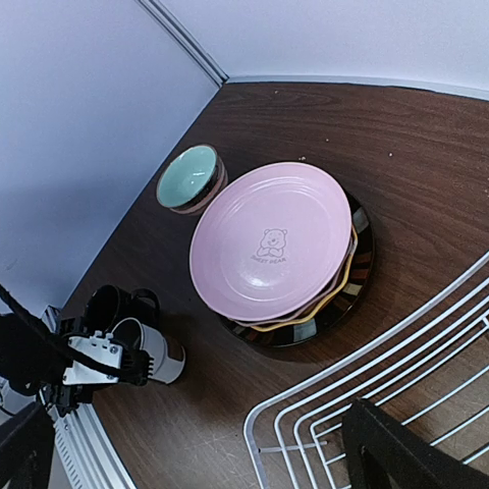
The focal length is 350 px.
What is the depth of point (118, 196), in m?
0.791
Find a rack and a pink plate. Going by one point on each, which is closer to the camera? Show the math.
Rack: pixel (451, 348), depth ≈ 25.1 cm
Pink plate: pixel (271, 239), depth ≈ 39.5 cm
Compare the depths: 25.1 < 39.5
Answer: rack
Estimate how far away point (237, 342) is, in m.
0.418
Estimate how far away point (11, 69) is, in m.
0.572
